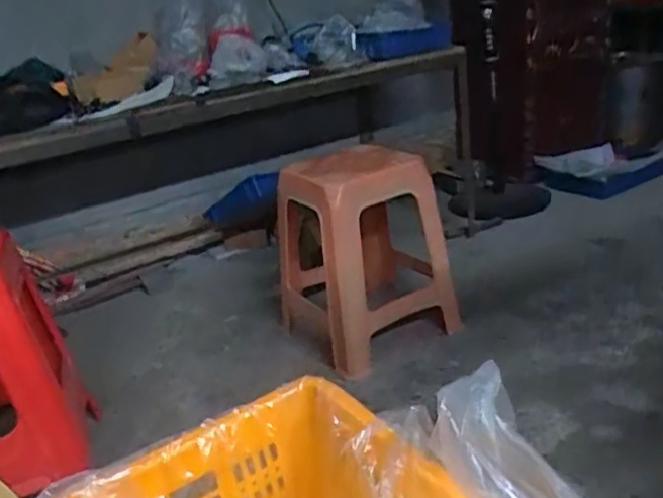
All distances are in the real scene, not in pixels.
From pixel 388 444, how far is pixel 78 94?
172.9 centimetres

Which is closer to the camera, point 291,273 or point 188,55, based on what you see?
point 291,273

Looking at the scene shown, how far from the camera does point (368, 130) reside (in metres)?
2.791

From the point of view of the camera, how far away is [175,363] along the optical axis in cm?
165.2

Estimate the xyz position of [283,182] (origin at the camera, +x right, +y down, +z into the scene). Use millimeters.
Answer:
(-115, -159, 1524)

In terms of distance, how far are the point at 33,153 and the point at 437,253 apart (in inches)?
39.99

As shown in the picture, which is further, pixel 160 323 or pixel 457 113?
pixel 457 113

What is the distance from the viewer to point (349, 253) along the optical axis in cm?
141.1

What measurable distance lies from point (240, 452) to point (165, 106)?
4.253ft

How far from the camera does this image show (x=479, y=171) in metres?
2.715

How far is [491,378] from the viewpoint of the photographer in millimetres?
423

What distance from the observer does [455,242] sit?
228.9cm

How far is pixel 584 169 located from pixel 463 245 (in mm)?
585

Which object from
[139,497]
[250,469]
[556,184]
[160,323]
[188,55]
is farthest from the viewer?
[556,184]

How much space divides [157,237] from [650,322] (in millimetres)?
1608

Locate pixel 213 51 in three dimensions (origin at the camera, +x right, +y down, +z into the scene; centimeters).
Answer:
(-37.6, -63.0, 202.3)

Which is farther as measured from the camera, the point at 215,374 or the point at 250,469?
the point at 215,374

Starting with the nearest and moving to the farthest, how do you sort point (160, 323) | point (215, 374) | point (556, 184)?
1. point (215, 374)
2. point (160, 323)
3. point (556, 184)

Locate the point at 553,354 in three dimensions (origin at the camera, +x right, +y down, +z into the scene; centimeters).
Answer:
(53.3, 25.4, 152.3)

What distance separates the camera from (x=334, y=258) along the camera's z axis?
4.762ft

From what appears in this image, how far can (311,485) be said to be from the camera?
634mm

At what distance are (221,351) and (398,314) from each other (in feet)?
1.584

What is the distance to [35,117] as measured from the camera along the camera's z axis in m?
1.756
